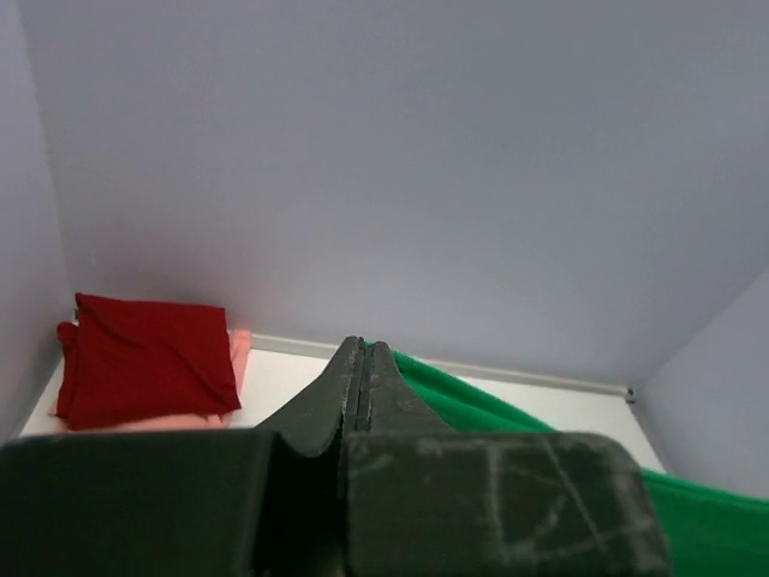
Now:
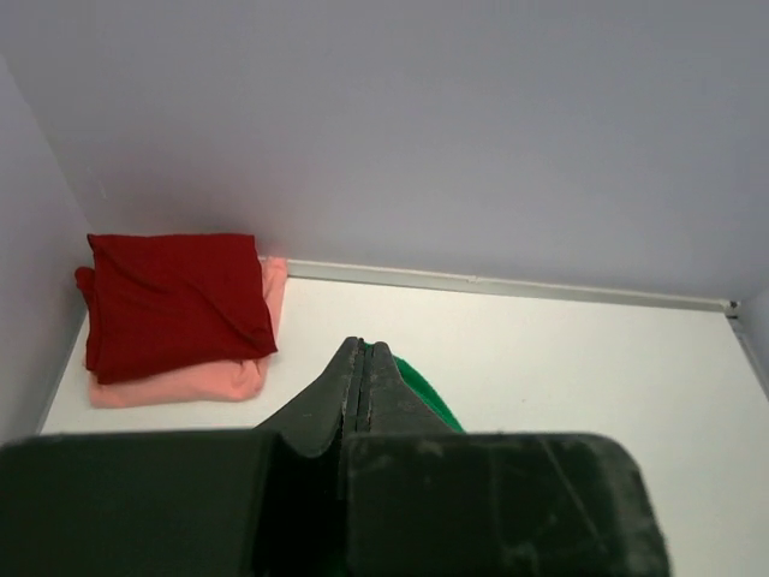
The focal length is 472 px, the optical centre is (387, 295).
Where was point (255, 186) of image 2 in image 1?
[233, 264]
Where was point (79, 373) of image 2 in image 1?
[44, 422]
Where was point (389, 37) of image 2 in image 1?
[359, 155]
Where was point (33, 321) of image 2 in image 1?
[8, 368]
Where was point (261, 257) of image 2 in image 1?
[228, 330]
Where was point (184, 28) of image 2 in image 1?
[202, 133]
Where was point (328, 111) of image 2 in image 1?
[306, 205]
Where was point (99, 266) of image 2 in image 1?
[82, 321]
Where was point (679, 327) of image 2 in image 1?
[589, 407]
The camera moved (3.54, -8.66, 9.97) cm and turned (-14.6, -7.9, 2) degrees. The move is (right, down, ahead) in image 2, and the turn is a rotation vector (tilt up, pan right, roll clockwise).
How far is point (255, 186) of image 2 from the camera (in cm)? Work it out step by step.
In image 1: (233, 264)
Lens distortion: small
Without the rotation = (233, 264) rotated by (14.6, 7.9, -2) degrees = (294, 146)
Parallax in y = 146 - 186 = -40 px
Pixels from centre = 146 - 295 = -149 px
Depth = (focal length * move down - pixels from centre * move ahead) / parallax = (472 * (-8.66) - (-149) * 9.97) / (-40) = (-4087.52 - (-1485.53)) / (-40) = -2601.99 / (-40) = 65.0 cm
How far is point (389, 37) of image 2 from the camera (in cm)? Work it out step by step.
In image 1: (359, 155)
Lens distortion: small
Without the rotation = (359, 155) rotated by (14.6, 7.9, -2) degrees = (417, 10)
Parallax in x = 417 - 389 = 28 px
Pixels from centre = 417 - 387 = 30 px
Depth = (focal length * move right - pixels from centre * move ahead) / parallax = (472 * 3.54 - 30 * 9.97) / 28 = (1670.88 - 299.1) / 28 = 1371.78 / 28 = 49.0 cm
